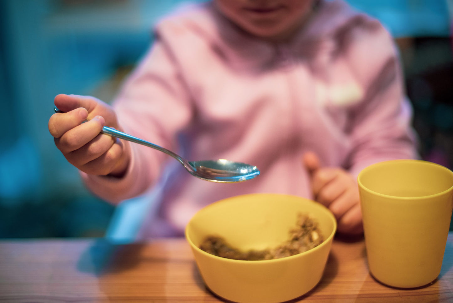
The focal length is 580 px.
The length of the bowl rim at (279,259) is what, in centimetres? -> 11.1
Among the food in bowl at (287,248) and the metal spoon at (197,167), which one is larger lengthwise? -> metal spoon
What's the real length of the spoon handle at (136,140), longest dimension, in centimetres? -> 11.0
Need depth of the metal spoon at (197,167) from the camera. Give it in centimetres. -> 48.0
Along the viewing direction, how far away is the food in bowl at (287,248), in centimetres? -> 46.4
